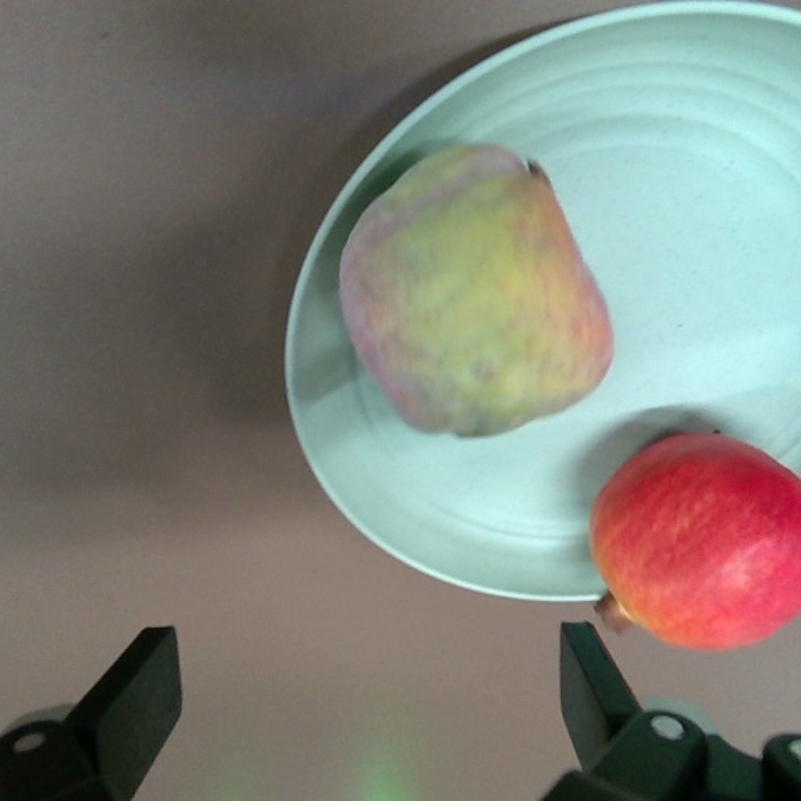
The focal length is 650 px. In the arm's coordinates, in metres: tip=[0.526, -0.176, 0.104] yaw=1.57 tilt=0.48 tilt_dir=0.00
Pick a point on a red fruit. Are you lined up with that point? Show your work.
Red fruit: pixel (706, 533)
Where the gripper would land: (381, 410)
Offset right in the picture: about 0.098 m
Offset up in the picture: about 0.003 m
Picture right, in the arm's axes = (cos(yaw), sin(yaw)) = (cos(1.57), sin(1.57)) = (0.001, 1.000)
Picture up, in the arm's axes = (-sin(yaw), cos(yaw)) = (-1.000, 0.001)
Move = offset right * picture right + offset up * picture up = 0.098 * (0.001, 1.000) + 0.003 * (-1.000, 0.001) = (-0.003, 0.098) m
New position = tip + move = (0.526, -0.176) + (-0.003, 0.098) = (0.523, -0.078) m
Length of the move = sqrt((-0.003)^2 + 0.098^2) = 0.098 m
Lined up (within 0.02 m)? 0.098 >= 0.02, so no
